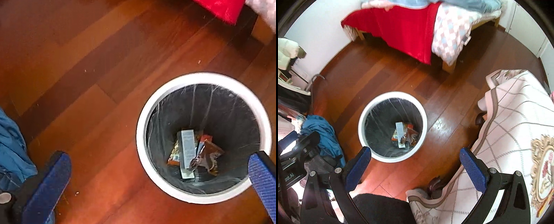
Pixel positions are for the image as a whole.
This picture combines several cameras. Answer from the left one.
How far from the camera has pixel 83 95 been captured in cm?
74.1

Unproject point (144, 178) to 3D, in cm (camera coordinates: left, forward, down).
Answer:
(-1.6, 61.6, 19.7)

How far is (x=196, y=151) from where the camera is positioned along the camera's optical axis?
1.875 ft

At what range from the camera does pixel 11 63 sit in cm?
85.1

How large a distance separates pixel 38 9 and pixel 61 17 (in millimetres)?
194

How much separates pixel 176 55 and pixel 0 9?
1.145 metres

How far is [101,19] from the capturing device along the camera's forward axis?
86.8 centimetres

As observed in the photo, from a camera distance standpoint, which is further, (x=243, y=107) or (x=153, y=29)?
(x=153, y=29)

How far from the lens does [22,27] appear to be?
0.937 metres

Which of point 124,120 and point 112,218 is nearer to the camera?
point 112,218

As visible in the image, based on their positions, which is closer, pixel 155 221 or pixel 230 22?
pixel 155 221

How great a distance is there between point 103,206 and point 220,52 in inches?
26.04

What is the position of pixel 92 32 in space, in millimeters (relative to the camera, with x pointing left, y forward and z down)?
(195, 847, -327)

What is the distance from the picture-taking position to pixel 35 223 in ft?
0.247

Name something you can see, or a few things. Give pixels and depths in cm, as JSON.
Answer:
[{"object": "wooden floor", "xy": [85, 33], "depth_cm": 85.0}, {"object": "white-rimmed bin", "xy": [263, 118], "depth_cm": 36.2}, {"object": "pale flat box", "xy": [187, 150], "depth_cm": 55.6}, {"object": "brown crinkled wrapper", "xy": [208, 157], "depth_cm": 54.7}]

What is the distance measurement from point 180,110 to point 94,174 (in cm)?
33.1

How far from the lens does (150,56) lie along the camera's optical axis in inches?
30.12

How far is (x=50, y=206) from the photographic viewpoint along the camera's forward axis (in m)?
0.090
